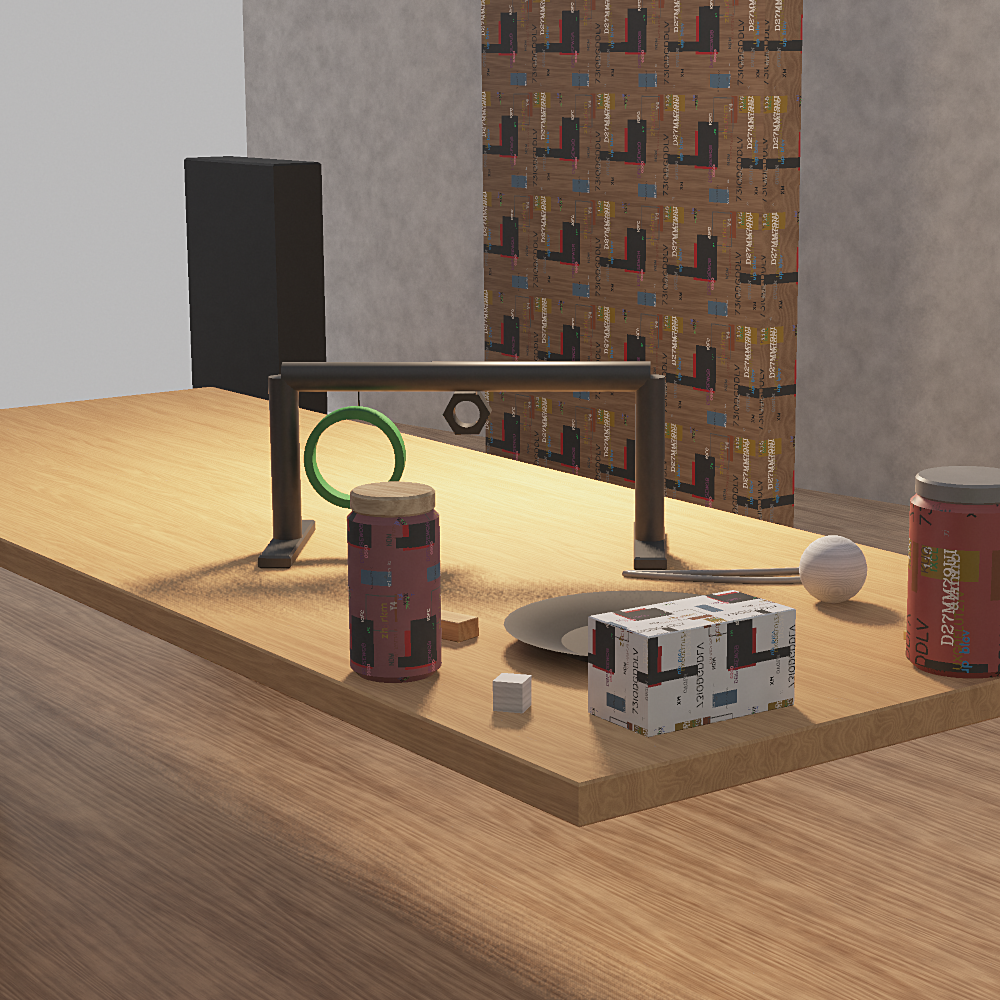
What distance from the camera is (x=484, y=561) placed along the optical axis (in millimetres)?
2021

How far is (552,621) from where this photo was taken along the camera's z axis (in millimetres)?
1767

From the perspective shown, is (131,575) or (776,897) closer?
(131,575)

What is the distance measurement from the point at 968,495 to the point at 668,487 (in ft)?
8.053

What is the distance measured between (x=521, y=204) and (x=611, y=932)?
73.54 inches

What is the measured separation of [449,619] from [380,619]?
140 mm

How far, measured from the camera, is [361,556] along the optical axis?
1619mm

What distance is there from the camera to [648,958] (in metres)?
2.755

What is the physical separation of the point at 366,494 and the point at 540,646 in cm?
17.7

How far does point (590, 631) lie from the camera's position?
1541 millimetres

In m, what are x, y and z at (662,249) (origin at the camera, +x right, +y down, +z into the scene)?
(0.293, -0.452, 3.989)

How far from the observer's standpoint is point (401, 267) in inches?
260.54

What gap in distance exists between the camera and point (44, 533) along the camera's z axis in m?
2.156

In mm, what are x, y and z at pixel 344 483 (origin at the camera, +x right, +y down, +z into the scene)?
(-168, -18, 2391)

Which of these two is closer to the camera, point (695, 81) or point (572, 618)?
point (572, 618)

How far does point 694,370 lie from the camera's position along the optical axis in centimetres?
395.8

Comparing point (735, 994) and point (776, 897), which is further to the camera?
point (776, 897)
